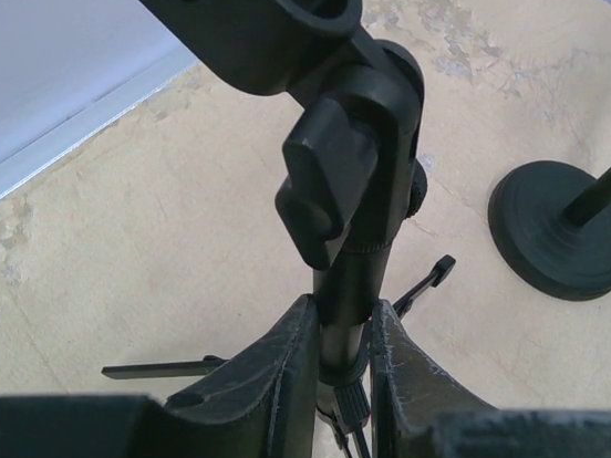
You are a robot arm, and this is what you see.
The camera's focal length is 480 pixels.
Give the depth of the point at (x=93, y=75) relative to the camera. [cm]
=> 34.4 centimeters.
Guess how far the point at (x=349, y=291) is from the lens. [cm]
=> 12.2 centimeters.
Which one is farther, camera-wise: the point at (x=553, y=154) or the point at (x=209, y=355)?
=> The point at (x=553, y=154).
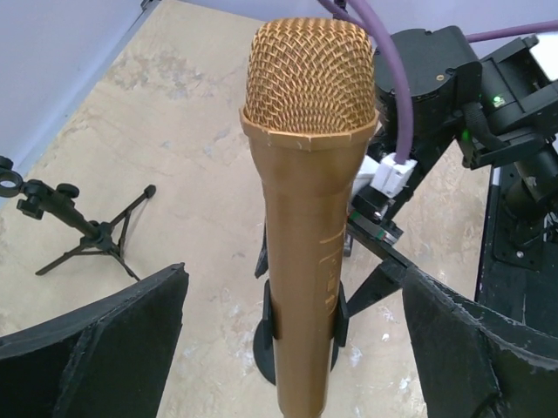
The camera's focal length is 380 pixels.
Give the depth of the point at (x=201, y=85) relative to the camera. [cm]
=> 69.0 centimeters.
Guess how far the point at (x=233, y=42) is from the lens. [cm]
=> 73.9 centimeters.
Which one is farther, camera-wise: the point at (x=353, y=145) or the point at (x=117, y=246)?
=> The point at (x=117, y=246).
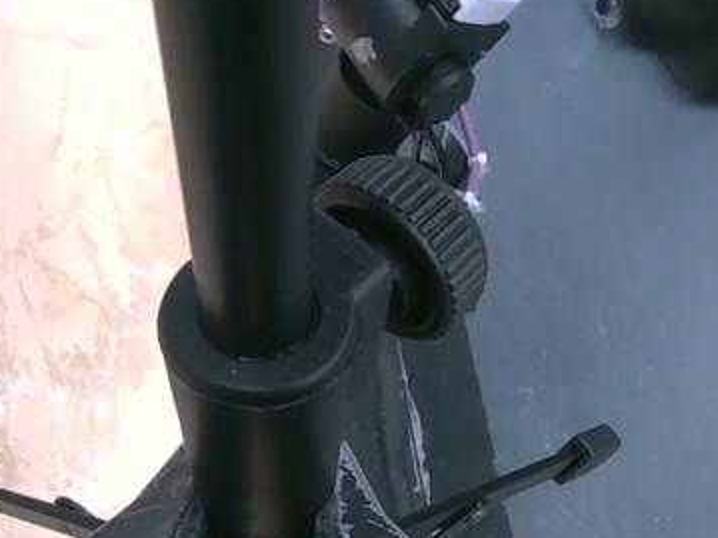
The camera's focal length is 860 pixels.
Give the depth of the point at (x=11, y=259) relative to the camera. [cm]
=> 41.6 centimeters.
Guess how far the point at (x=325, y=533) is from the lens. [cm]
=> 9.8 centimeters.
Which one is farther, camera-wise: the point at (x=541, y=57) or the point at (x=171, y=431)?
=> The point at (x=541, y=57).
